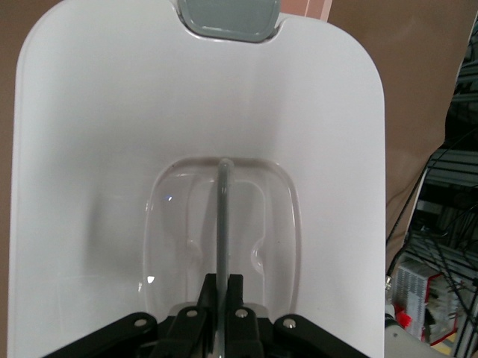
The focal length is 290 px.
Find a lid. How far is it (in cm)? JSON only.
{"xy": [90, 149], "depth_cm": 17.9}
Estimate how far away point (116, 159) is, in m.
0.18
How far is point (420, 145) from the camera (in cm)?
72.2
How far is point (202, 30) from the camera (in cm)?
18.4
